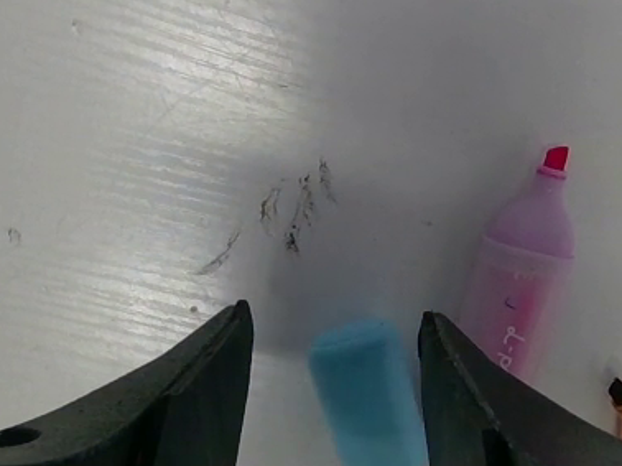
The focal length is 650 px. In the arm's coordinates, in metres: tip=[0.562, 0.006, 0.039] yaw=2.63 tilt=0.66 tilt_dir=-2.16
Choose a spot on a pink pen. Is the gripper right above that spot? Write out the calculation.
Pink pen: pixel (525, 252)
Where the gripper would land: (334, 297)
Gap right in the picture ~ 0.047 m
Gap up in the picture ~ 0.015 m
Picture right, in the arm's axes = (cos(yaw), sin(yaw)) = (cos(2.63), sin(2.63)) = (-0.872, 0.490)
Picture up, in the arm's axes = (-sin(yaw), cos(yaw)) = (-0.490, -0.872)
Move = gap right * picture right + gap up * picture up = 0.047 * (-0.872, 0.490) + 0.015 * (-0.490, -0.872) = (-0.048, 0.010) m
Target = tip + move = (0.562, 0.006) + (-0.048, 0.010) = (0.514, 0.016) m
Distance to move = sqrt((-0.048)**2 + 0.010**2) = 0.049 m
Lined up (within 0.02 m)? 0.049 >= 0.02, so no
